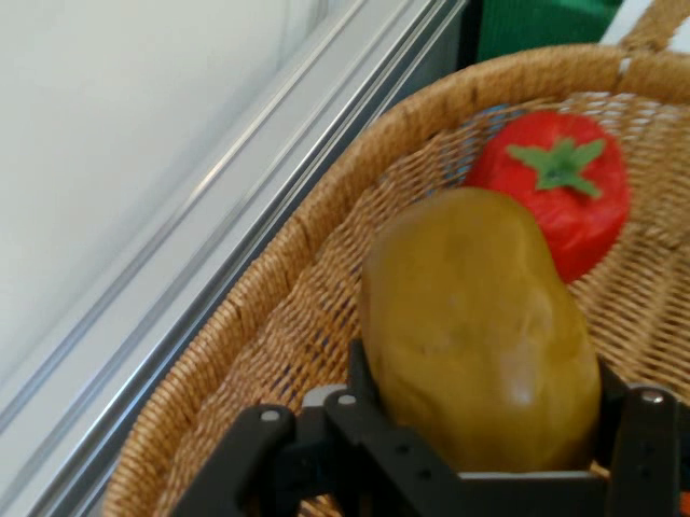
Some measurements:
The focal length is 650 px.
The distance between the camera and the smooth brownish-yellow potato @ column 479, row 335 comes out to 13.8 centimetres.
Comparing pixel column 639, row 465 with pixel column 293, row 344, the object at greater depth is pixel column 293, row 344.
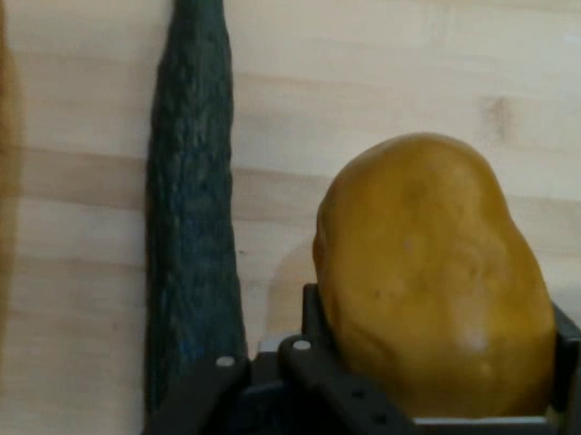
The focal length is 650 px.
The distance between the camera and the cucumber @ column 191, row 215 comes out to 24.4 centimetres.
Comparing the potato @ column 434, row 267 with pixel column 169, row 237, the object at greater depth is pixel column 169, row 237.
